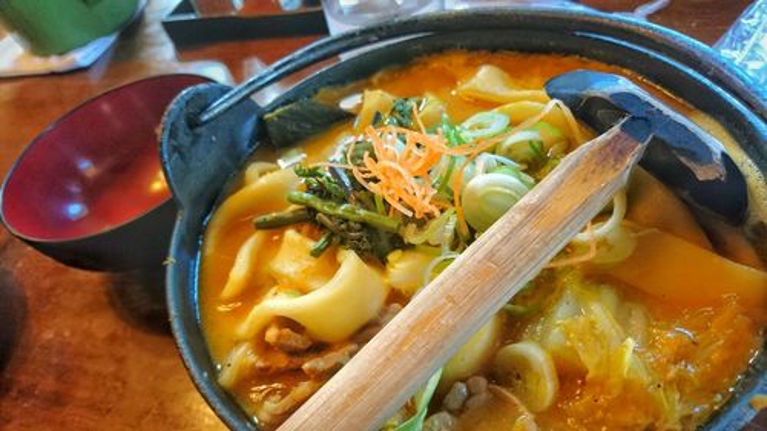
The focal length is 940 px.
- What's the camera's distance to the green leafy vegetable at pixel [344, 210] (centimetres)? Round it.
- 32cm, roughly.
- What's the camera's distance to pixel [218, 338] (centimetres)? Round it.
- 33cm, roughly.
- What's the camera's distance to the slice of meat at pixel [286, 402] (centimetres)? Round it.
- 29cm, roughly.
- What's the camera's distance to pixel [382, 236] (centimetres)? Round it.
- 32cm, roughly.
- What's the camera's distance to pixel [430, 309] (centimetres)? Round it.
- 25cm, roughly.
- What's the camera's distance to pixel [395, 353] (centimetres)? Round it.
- 25cm, roughly.
